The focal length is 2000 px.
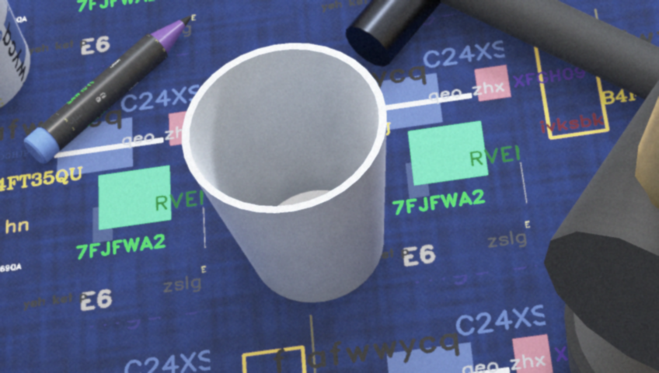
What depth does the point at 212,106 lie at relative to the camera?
0.867 meters

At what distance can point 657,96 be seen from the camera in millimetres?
777

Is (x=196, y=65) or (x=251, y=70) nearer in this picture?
(x=251, y=70)

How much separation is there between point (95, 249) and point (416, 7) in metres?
0.193

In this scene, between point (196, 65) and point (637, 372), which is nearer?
point (637, 372)

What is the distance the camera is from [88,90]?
0.972m

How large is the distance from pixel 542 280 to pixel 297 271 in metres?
0.112

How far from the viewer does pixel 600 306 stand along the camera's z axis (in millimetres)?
776

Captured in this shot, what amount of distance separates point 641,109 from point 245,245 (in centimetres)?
19.0

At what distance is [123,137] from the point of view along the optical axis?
972 mm

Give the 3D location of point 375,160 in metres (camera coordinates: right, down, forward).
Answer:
(0.019, -0.011, 0.830)

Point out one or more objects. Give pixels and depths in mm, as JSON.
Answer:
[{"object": "cup", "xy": [291, 156], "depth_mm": 915}]

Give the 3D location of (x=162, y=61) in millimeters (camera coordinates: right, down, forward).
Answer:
(-83, -62, 989)

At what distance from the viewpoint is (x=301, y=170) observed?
923 mm

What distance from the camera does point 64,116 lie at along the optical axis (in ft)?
3.166

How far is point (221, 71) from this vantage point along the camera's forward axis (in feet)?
2.835

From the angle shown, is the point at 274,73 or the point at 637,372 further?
the point at 274,73

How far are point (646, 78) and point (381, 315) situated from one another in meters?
0.165
